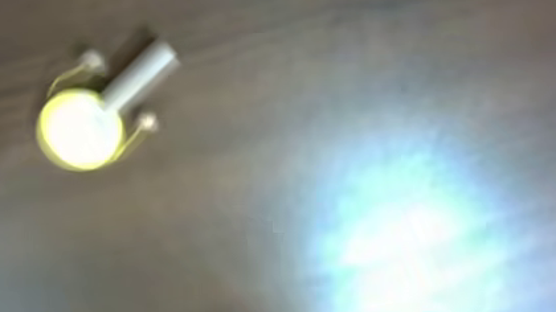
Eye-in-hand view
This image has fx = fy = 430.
The camera sees the point at <147, 154> at a depth of 11.2in.
The camera depth at the point at <11, 202> is 10.6in.
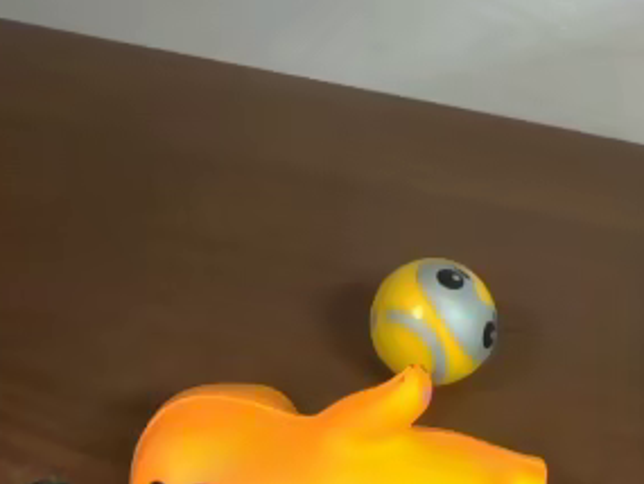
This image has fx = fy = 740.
The camera sees the point at <267, 272> at a depth of 16.0in.
The camera depth at the point at <193, 480> is 8.9in.
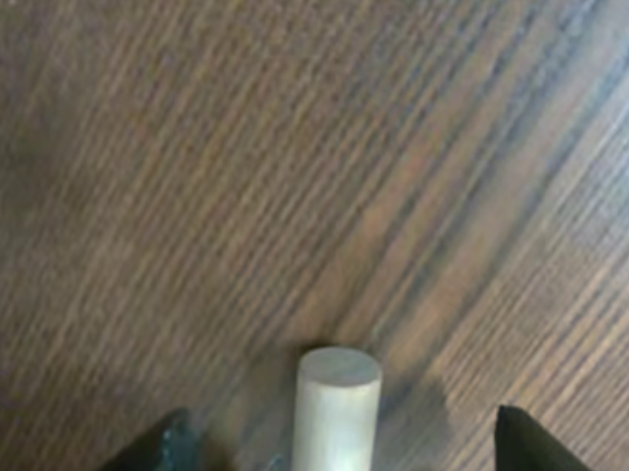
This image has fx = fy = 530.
The camera sees the point at <282, 460> at a depth of 4.5in.
The camera depth at the point at <4, 23> is 4.1in.
